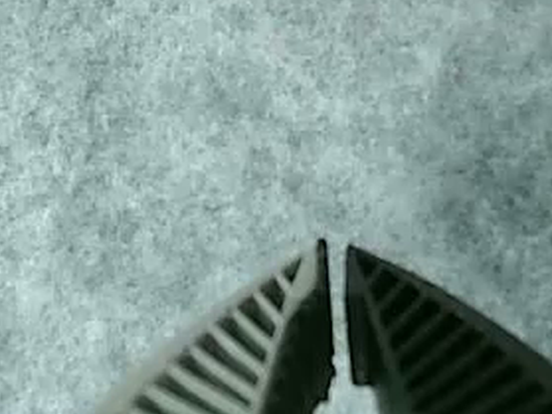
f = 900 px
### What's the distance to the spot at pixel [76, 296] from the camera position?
Estimated at 18.1 cm.

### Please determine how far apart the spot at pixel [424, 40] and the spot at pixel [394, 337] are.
The distance is about 5.8 cm.

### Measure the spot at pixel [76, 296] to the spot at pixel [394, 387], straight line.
Close to 9.4 cm.

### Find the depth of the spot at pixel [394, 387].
Depth: 10.3 cm.

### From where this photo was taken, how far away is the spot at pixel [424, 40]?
Its depth is about 14.7 cm.

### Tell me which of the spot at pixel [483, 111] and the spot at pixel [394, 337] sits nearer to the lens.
The closer one is the spot at pixel [394, 337].

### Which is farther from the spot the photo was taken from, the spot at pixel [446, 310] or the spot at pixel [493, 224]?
Looks like the spot at pixel [493, 224].

